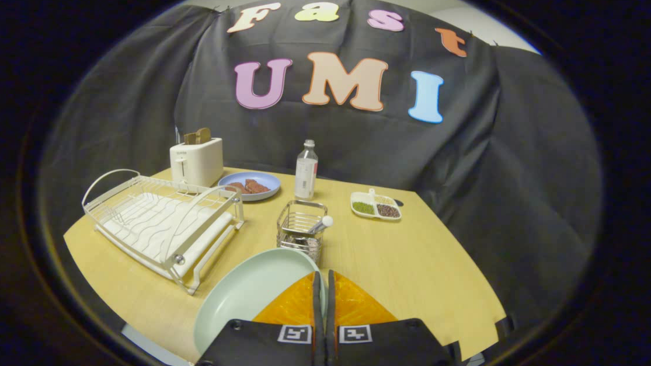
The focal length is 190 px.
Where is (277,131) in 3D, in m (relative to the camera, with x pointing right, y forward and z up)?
(-0.217, 0.827, 0.275)

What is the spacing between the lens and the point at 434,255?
38.3 centimetres

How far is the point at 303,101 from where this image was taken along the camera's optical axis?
76.6 cm

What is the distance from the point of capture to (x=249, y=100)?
30.67 inches

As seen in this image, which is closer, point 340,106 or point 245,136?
point 340,106

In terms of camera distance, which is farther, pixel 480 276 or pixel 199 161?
pixel 199 161

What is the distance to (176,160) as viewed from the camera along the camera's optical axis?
1.478ft

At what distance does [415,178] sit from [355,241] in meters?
0.553

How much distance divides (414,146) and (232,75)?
0.962m

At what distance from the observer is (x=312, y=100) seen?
0.762 metres

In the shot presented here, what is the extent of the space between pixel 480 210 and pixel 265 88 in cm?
122.5

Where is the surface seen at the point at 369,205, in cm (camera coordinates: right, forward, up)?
(13.5, 57.5, -7.9)

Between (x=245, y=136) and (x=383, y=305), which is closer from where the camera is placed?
(x=383, y=305)

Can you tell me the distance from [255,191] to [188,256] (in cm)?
33.5

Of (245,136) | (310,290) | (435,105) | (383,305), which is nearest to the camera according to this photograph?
(310,290)

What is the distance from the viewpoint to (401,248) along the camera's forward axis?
1.345 ft

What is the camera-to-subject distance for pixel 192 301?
207 millimetres

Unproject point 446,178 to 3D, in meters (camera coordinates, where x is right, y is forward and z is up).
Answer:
(0.588, 0.797, 0.037)

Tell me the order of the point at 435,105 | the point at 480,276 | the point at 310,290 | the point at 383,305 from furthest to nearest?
the point at 435,105 > the point at 480,276 > the point at 383,305 > the point at 310,290

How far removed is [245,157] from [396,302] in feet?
2.976

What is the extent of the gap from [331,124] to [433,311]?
812 millimetres

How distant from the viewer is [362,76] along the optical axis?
697mm

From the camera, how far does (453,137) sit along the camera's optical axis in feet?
2.387
